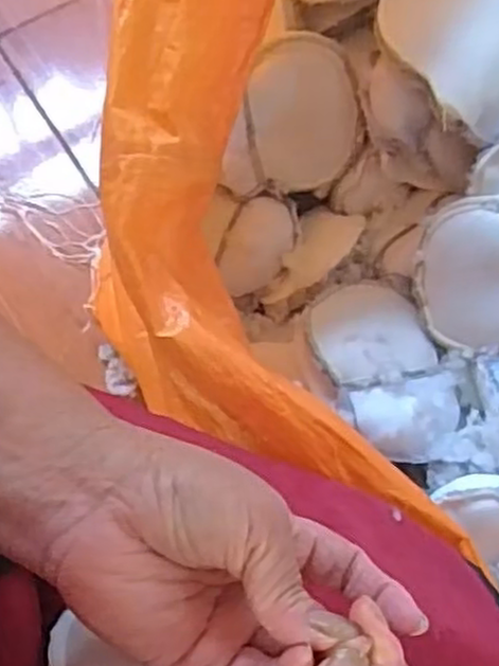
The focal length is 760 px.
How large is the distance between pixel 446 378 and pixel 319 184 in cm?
24.7

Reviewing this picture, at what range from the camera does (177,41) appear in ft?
1.889

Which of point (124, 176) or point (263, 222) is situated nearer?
point (124, 176)

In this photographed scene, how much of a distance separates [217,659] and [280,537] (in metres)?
0.052

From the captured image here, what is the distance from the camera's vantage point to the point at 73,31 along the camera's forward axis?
107.7cm

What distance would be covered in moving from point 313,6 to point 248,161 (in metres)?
0.153

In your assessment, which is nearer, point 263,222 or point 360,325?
point 360,325

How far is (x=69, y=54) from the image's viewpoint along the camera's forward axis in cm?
110.1

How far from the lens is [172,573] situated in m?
0.261

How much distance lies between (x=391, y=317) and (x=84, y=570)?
1.743 ft

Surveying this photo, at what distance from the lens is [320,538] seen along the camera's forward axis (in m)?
0.302

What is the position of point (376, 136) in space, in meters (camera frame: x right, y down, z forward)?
(0.124, -0.189, 0.773)

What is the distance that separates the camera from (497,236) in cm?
66.7

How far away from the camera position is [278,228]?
82.4cm

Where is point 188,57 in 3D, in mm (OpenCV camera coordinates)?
(-44, -195, 581)

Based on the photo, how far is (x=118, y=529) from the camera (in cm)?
25.0

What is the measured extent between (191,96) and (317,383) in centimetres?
26.3

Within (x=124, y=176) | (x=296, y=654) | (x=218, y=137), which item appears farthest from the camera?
(x=218, y=137)

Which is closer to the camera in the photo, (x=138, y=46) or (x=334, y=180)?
(x=138, y=46)

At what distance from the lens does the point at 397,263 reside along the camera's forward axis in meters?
0.765

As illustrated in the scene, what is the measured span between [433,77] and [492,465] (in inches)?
13.34

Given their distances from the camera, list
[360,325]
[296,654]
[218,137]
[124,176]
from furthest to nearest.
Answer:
[360,325] > [218,137] > [124,176] > [296,654]

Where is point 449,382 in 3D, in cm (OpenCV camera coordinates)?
(18.6, 4.7, 70.2)
